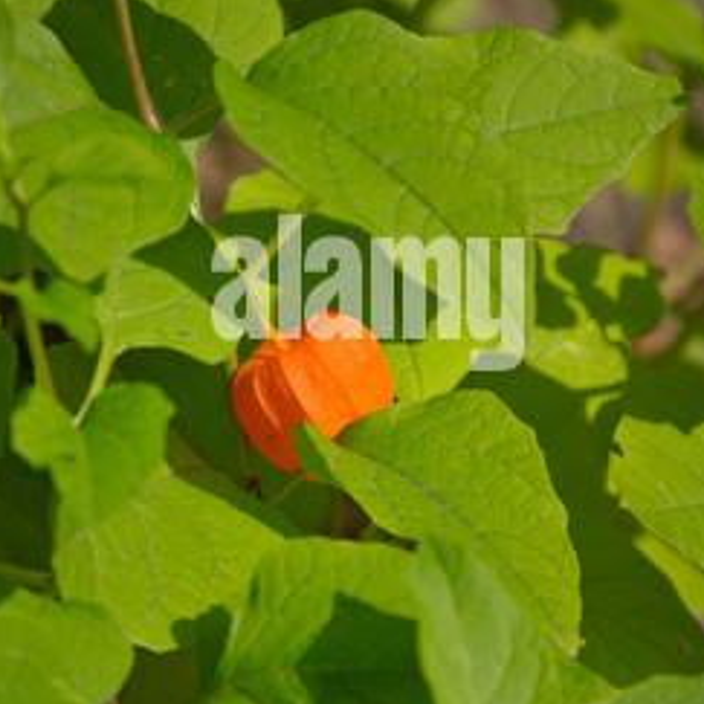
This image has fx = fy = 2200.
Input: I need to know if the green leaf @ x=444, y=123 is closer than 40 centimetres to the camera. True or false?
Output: false
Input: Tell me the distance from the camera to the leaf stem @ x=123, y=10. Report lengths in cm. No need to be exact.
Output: 61 centimetres
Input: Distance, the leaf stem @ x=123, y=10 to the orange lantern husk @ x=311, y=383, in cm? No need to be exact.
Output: 12 centimetres
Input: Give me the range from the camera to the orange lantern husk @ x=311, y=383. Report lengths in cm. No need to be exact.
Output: 61 centimetres
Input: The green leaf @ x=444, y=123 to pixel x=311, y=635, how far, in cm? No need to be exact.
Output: 14 centimetres
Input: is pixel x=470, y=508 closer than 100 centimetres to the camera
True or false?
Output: true
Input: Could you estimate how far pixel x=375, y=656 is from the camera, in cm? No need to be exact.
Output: 55 centimetres
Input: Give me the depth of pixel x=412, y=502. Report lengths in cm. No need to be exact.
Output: 59 centimetres
